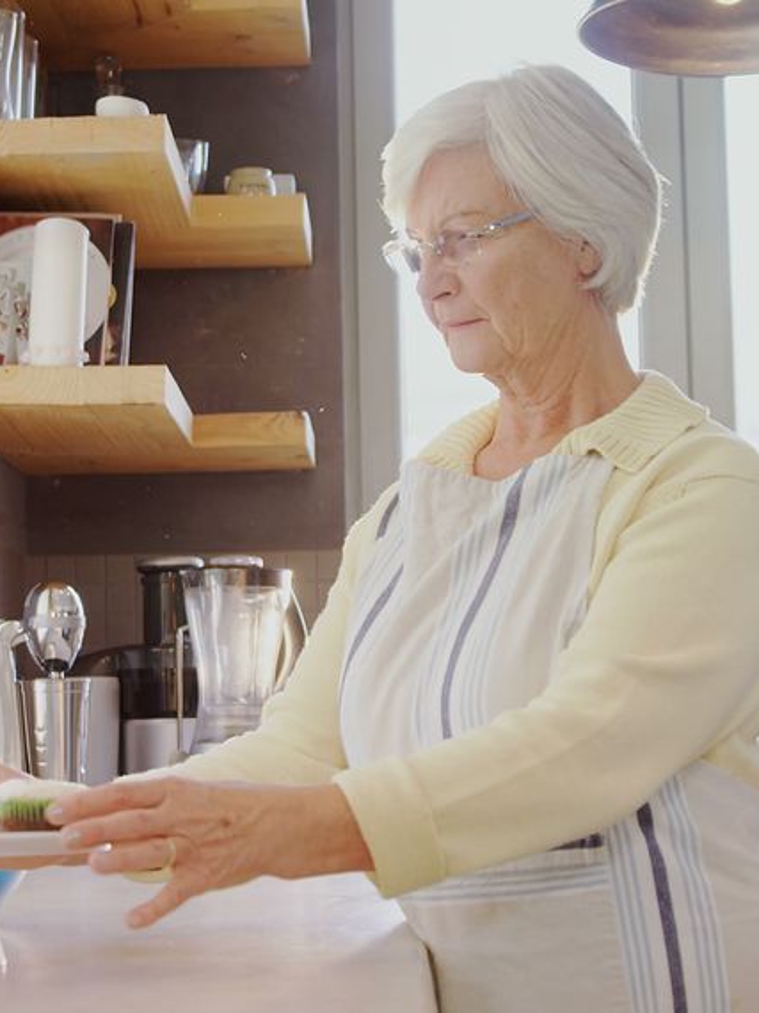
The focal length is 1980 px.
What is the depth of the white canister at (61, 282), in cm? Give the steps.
Edges: (59, 216), (53, 366)
Actual span: about 19.3 cm
Apparent span = sqrt((59 - 53)^2 + (366 - 216)^2) = 150 px
Depth = focal length * actual span / apparent span = 1980 * 19.3 / 150 = 254.8 cm
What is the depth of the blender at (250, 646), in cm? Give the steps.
Edges: (208, 563), (220, 744)
Actual span: about 24.2 cm
Apparent span = sqrt((220 - 208)^2 + (744 - 563)^2) = 181 px
Depth = focal length * actual span / apparent span = 1980 * 24.2 / 181 = 264.7 cm
